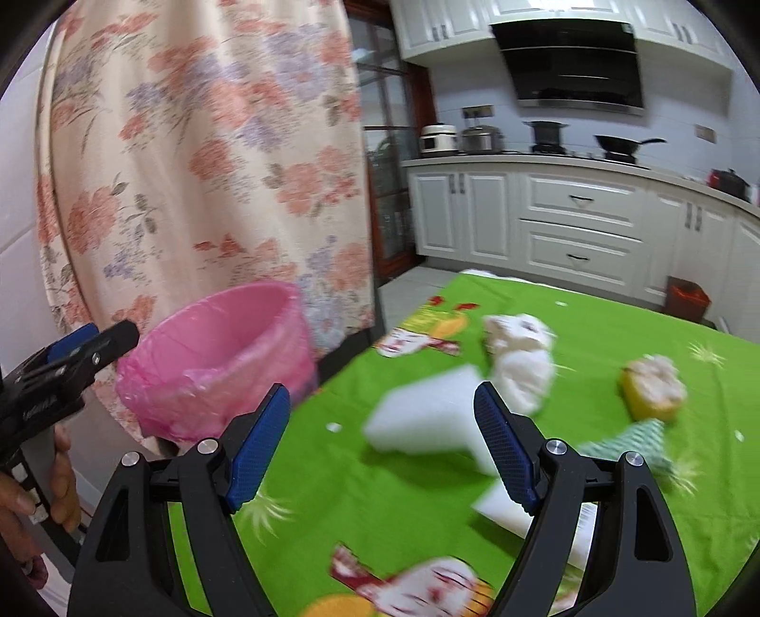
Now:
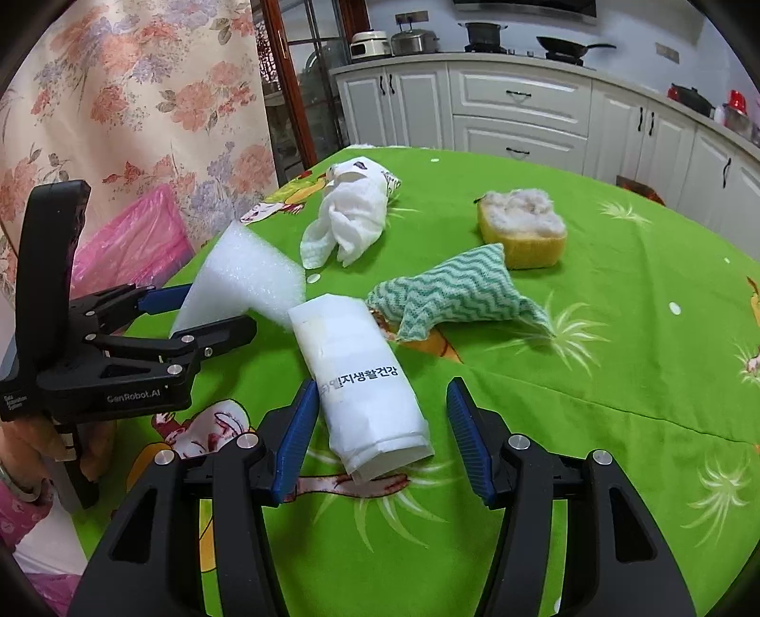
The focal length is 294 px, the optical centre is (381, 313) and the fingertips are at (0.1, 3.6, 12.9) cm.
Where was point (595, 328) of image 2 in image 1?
[697, 466]
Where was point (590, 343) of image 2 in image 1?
[694, 477]
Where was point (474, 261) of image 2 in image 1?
[648, 437]
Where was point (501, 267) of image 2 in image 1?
[662, 441]
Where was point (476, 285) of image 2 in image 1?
[651, 456]
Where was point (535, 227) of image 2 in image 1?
[668, 394]
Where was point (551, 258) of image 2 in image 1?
[672, 417]
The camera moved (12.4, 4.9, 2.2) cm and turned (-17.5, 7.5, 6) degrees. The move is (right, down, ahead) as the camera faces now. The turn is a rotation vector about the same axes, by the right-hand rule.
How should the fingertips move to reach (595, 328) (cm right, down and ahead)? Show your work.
In image 1: (697, 466)
Lens distortion: too large to triangulate
Depth ≈ 13.9 cm
Right of the camera ≈ 12.6 cm
Down from the camera ≈ 0.9 cm
Offset = (right, down, depth) − fingertips = (12.6, 0.9, 13.9) − (0.1, 3.6, 12.9) = (12.5, -2.7, 1.0) cm
Between the fingers? no
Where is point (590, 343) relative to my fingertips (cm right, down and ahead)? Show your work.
In image 1: (694, 477)
Lens distortion: too large to triangulate
Depth ≈ 13.4 cm
Right of the camera ≈ 11.7 cm
Down from the camera ≈ 1.7 cm
Offset = (right, down, depth) − fingertips = (11.7, 1.7, 13.4) − (0.1, 3.6, 12.9) = (11.6, -1.9, 0.5) cm
Between the fingers? no
